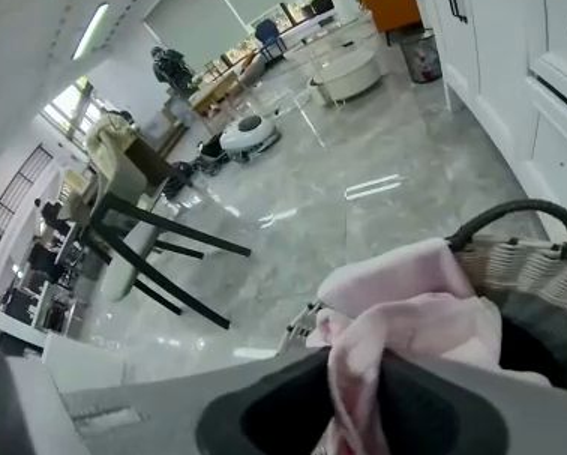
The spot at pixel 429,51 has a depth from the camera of 900 mm.
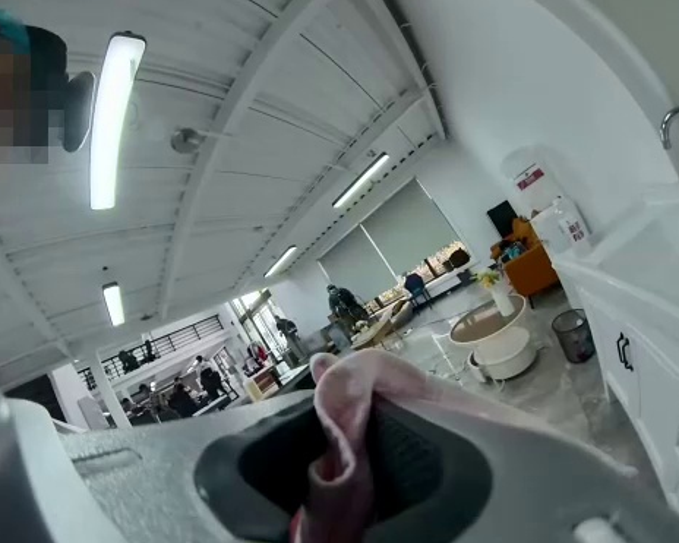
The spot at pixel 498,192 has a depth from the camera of 3413 mm.
